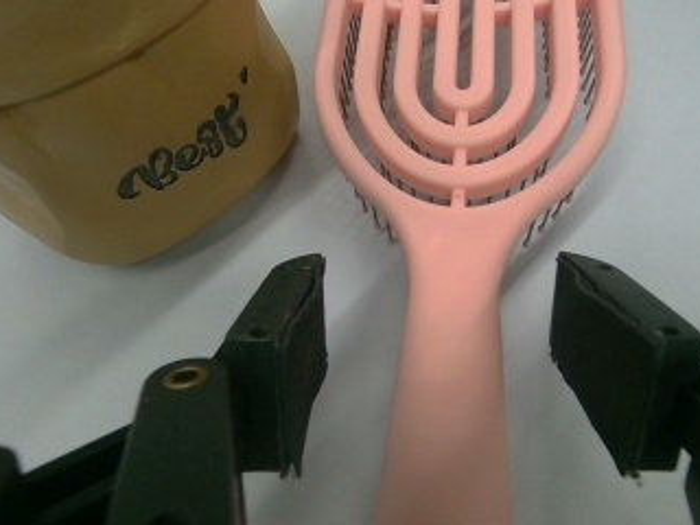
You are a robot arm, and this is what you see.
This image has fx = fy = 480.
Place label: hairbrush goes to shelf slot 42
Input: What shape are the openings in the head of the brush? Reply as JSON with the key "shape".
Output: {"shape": "nested U-shaped curves"}
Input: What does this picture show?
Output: A gripper's two dark jaws are on either side of the handle of a pink hairbrush lying on a pale surface, with a tan container with dark lettering beside it.
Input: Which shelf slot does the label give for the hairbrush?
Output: Slot 42
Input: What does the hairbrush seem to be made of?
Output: It seems to be made of plastic.
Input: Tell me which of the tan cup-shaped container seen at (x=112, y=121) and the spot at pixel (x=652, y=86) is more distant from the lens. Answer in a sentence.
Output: Looking at the tan cup-shaped container seen at (x=112, y=121) and the spot at pixel (x=652, y=86), the one further back is the spot at pixel (x=652, y=86).
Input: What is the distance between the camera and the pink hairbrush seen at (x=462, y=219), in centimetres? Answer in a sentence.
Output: From the lens, the pink hairbrush seen at (x=462, y=219) is about 9.0 centimetres away.
